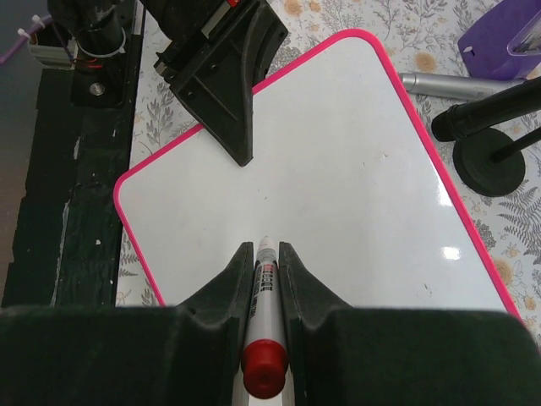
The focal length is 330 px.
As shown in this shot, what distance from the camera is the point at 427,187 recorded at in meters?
0.233

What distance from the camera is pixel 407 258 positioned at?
240 mm

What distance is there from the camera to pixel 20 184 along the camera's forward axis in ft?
1.355

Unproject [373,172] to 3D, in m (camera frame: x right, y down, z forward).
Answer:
(0.075, -0.025, 0.244)

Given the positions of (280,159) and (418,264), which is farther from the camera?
(280,159)

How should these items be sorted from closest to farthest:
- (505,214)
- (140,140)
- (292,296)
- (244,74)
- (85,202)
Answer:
1. (292,296)
2. (244,74)
3. (85,202)
4. (140,140)
5. (505,214)

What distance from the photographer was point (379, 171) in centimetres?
24.2

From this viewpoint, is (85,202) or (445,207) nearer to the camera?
(445,207)

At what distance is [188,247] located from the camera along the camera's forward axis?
0.973ft

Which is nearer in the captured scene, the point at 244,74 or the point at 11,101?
the point at 244,74

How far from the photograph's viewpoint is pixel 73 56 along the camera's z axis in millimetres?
471

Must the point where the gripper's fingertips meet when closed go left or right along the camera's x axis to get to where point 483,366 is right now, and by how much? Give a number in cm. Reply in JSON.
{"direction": "right", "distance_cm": 2.2}

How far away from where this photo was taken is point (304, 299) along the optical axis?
3.42 inches

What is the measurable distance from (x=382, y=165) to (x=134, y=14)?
47.4 centimetres

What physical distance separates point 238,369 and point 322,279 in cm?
19.3

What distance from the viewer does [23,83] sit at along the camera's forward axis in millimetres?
449

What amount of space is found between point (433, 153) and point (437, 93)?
0.368 metres

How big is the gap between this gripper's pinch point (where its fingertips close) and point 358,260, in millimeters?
125

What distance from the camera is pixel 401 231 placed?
240 mm

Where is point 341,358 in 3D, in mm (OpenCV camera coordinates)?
(8, 17, 37)

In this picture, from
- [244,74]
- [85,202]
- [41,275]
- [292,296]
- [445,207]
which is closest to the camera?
[292,296]

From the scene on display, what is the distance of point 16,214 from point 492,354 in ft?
1.639

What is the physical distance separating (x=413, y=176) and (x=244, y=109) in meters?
0.136

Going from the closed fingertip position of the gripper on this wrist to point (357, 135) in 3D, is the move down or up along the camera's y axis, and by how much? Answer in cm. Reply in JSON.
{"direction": "up", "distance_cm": 7.1}

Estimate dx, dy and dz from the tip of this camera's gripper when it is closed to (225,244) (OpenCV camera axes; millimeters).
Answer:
(-38, 13, 137)

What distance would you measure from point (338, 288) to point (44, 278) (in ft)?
1.138

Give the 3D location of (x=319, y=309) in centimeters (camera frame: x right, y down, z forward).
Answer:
(1.2, 2.5, 8.0)
